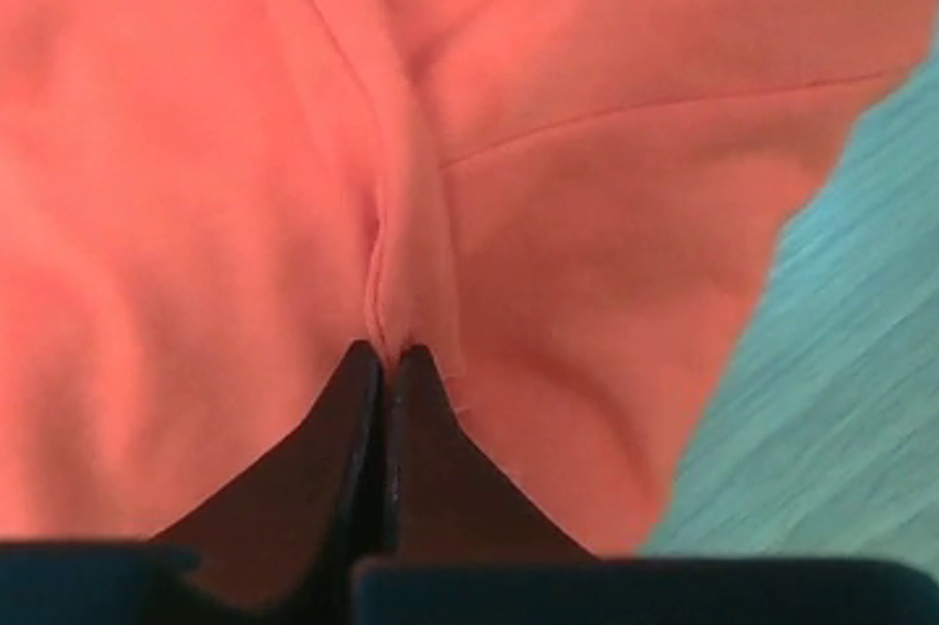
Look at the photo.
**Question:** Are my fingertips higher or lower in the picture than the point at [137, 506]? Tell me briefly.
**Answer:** The fingertips are higher in the picture.

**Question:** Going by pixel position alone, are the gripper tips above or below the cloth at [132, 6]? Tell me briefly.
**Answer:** In the 2D image, the gripper tips are below the cloth at [132, 6].

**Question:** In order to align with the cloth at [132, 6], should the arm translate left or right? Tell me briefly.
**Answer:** Left, I think.

